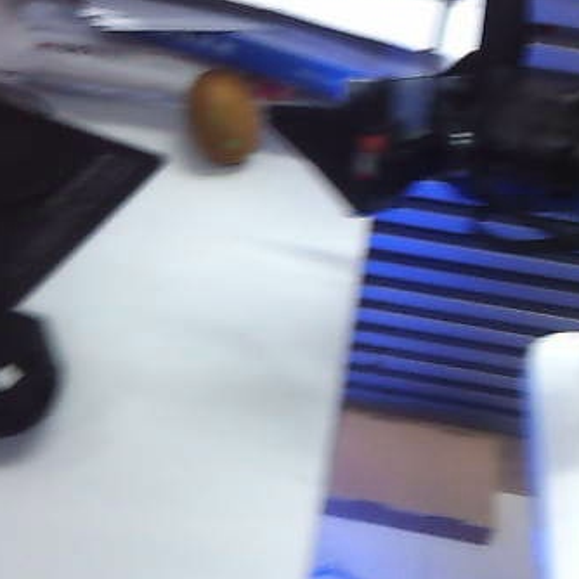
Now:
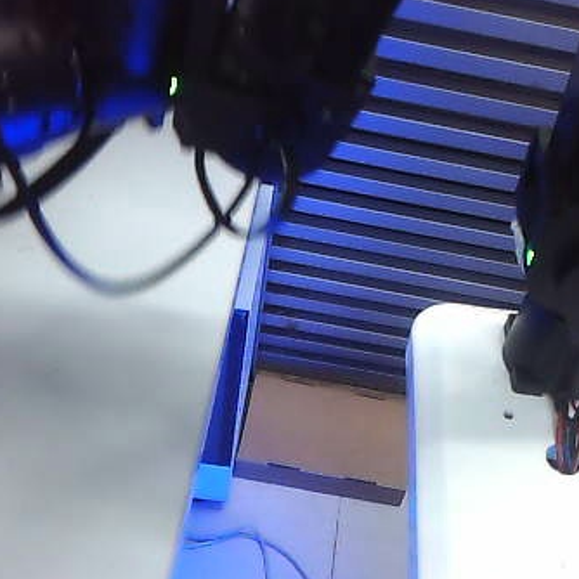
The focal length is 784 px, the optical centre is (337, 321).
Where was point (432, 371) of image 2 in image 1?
[555, 400]
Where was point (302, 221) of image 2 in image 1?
[387, 258]
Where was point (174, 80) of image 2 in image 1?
moved
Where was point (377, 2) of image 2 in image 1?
moved
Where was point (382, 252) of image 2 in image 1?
[466, 287]
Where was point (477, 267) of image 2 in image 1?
[563, 301]
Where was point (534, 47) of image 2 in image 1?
out of view
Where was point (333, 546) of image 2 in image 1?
out of view
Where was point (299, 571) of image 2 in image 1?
out of view
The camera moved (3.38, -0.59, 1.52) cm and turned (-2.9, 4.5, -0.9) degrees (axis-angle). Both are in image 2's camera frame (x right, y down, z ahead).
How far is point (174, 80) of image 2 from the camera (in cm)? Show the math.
Same point in image 1: it moved, so can't triangulate
Depth by eye ≈ 32.4 cm
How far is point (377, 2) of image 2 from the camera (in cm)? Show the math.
Same point in image 1: it moved, so can't triangulate
Depth by eye ≈ 28.9 cm
